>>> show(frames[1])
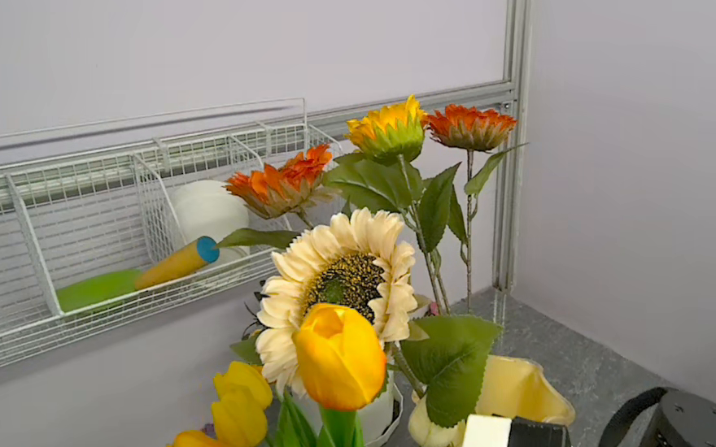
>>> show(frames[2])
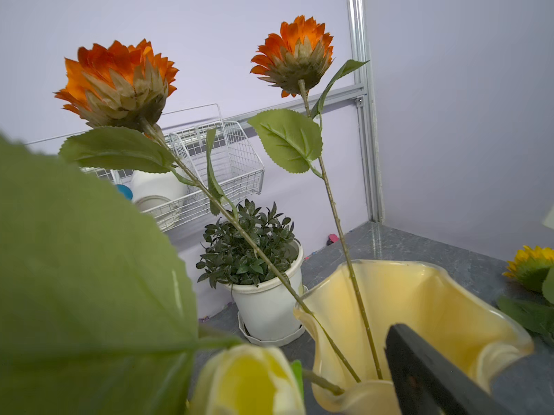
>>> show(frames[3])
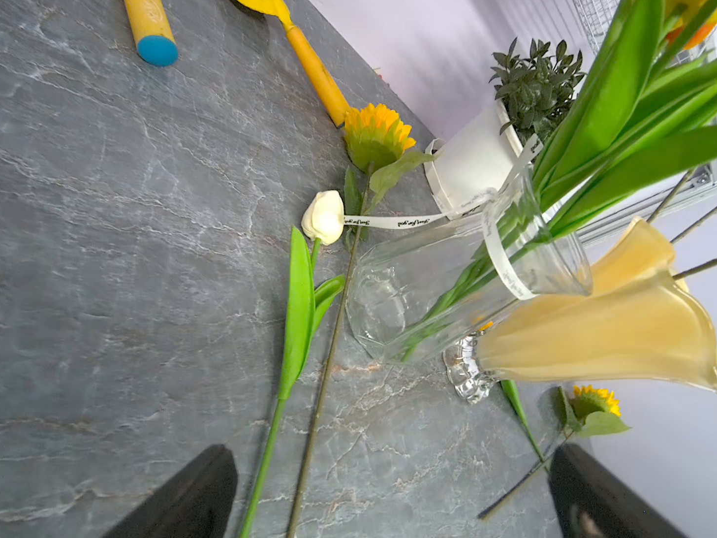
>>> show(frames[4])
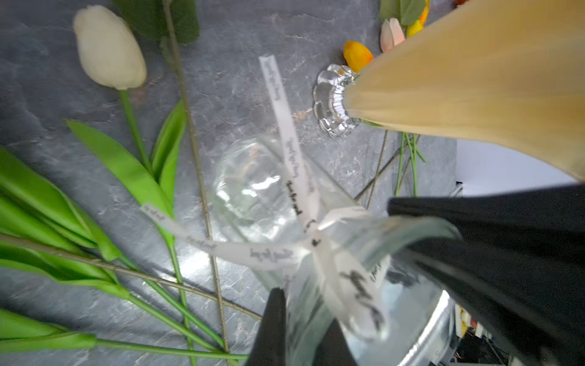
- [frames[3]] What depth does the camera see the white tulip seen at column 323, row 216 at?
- Looks like 28.5 centimeters.
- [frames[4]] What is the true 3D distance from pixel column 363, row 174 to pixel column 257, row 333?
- I get 31.4 centimeters.
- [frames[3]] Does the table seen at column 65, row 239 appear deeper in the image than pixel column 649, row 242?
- no
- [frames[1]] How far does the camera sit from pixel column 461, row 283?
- Roughly 110.8 centimeters.
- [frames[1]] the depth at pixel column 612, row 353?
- I'd say 89.1 centimeters.
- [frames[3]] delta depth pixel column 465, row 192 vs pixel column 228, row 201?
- About 22.7 centimeters.
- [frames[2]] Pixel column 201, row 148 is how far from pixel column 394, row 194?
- About 59.6 centimeters, straight-line.
